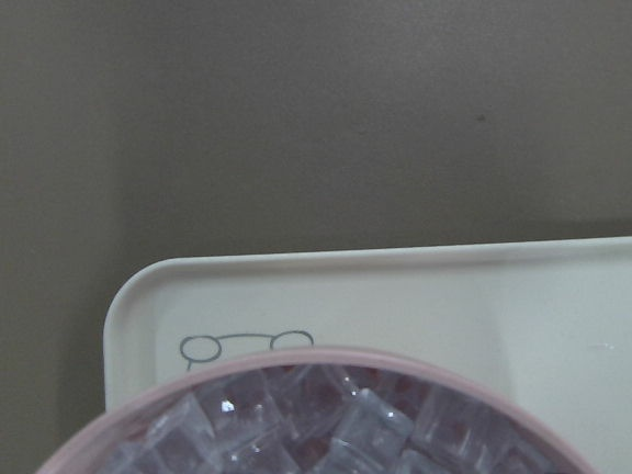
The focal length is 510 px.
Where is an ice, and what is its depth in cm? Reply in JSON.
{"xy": [374, 429], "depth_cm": 16.7}
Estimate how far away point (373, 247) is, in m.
0.233
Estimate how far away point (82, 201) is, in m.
0.237
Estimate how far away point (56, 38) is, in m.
0.239
